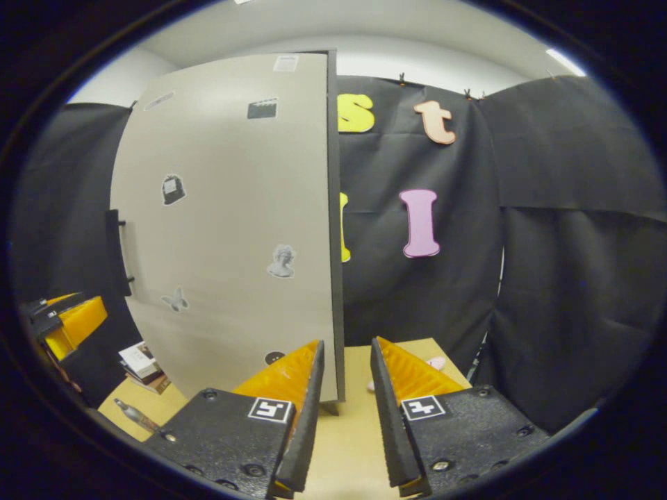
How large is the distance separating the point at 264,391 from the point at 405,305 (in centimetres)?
84.1

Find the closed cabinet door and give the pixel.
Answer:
[228, 229]

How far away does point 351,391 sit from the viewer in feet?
1.61

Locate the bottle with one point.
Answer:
[137,415]

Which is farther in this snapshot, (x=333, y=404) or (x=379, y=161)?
(x=379, y=161)

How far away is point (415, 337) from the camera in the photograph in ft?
2.77

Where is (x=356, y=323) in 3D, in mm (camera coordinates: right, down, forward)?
(88, 330, 826)

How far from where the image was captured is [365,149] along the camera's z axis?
2.782 ft

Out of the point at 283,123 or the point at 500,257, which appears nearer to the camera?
the point at 283,123

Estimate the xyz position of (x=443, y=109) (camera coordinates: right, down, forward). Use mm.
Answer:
(538, -805, 788)

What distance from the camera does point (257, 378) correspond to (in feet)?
0.29

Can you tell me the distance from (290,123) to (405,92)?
3.181 ft

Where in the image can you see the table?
[349, 430]

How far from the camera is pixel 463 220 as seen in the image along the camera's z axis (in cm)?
81.7

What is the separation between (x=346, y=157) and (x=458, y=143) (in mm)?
541

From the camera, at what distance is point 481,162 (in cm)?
78.7

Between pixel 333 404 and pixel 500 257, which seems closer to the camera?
pixel 333 404

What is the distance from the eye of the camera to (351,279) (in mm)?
822

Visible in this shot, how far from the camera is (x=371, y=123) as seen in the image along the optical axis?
839 mm

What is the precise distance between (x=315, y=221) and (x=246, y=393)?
26.2cm
